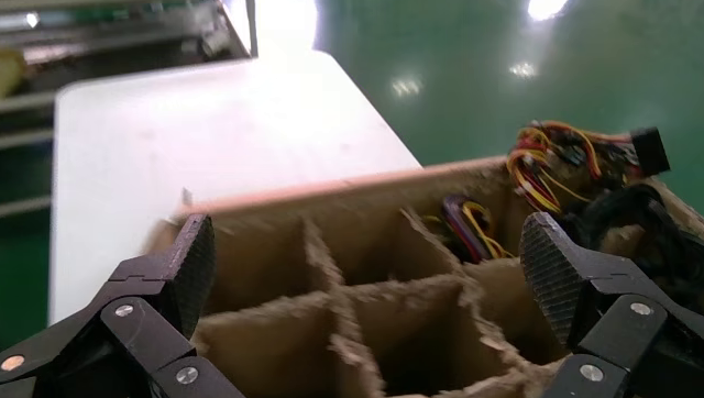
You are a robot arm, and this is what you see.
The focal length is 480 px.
Q: How far away does the point at 600,358 sit from the point where this was shot?
A: Estimated at 84 millimeters.
Q: How much distance separates the camera from the point at 386,143?
A: 822 millimeters, roughly.
Q: From the camera's point of view, which is nearer: the point at 86,333 or the point at 649,209?
A: Closer: the point at 86,333
